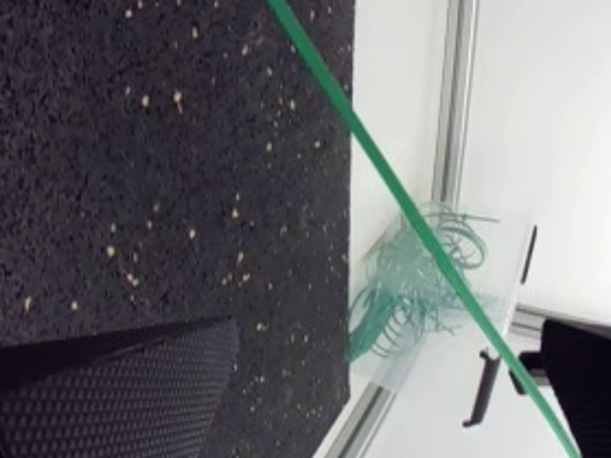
Q: What's the distance from my viewpoint to the spot at pixel (441, 378)? Roughly is fine. Reply in plain English.
A: Maybe 52 cm.
Q: Give the range difference of the spot at pixel (546, 233) relative to the spot at pixel (20, 211). Roughly is fine. Reply in plain English.
A: It's 60 cm farther away.
Q: Range to the spot at pixel (283, 93)? Roughly is fine. Reply in plain English.
A: Roughly 32 cm.
Q: Find the depth of the spot at pixel (454, 165). Roughly is fine. Reply in plain English.
A: 77 cm or so.
Q: Distance of the spot at pixel (178, 95) from the lens? Roughly is fine. Reply in plain English.
A: 24 cm, roughly.
Q: Give me the range from the camera to the spot at pixel (404, 277). Roughly is fine. Reply in plain English.
A: 52 cm from the camera.
Q: how far is it the spot at pixel (454, 165) to the spot at pixel (283, 93)
Roughly is fine. Reply in plain English.
A: ~52 cm
